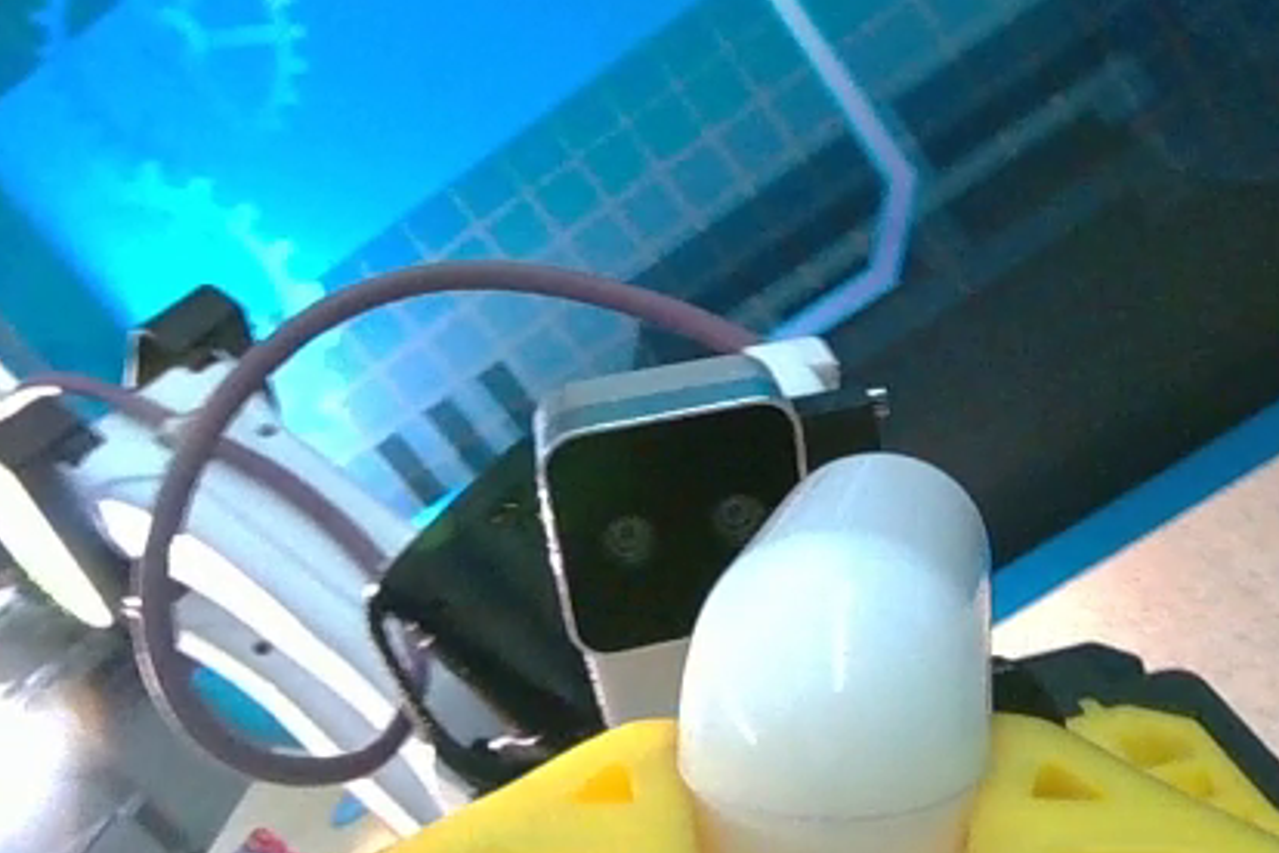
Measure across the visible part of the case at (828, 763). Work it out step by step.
Physical span ≈ 2.0 cm
Edge pixels: (681, 763), (987, 763)
Span in the image = 987 − 681 = 306 px
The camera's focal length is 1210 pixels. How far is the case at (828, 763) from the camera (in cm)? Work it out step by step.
Depth = focal length × physical span ÷ span in the image = 1210 × 2.0 ÷ 306 = 7.9 cm
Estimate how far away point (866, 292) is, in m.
0.761
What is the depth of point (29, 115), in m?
0.716
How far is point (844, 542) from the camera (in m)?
0.082
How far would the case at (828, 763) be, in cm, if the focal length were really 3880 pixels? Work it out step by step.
Depth = focal length × physical span ÷ span in the image = 3880 × 2.0 ÷ 306 = 25.4 cm
